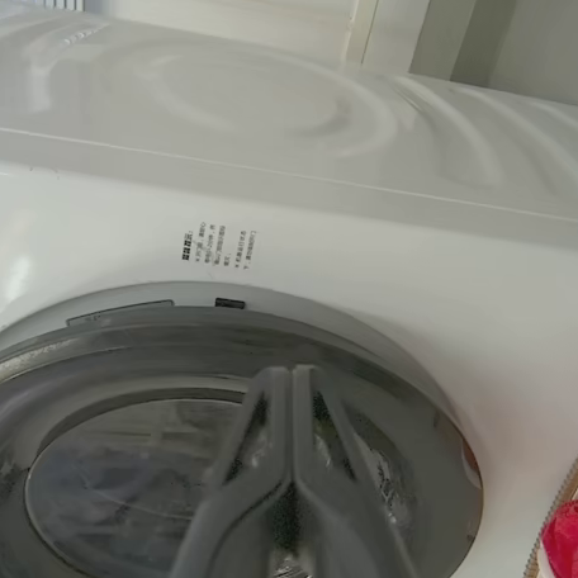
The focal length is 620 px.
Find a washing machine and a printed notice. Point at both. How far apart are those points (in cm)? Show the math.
Washing machine: pixel (50, 214), depth ~ 40.9 cm
Printed notice: pixel (218, 244), depth ~ 41.8 cm
Offset across the image ~ 11.1 cm
Depth offset = 41.8 - 40.9 = 0.9 cm
Distance = sqrt(offset across the image**2 + depth offset**2) = sqrt(11.1**2 + 0.9**2) = 11.1 cm
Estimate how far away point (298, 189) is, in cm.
43.6
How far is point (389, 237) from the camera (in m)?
0.419
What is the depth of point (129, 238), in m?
0.417
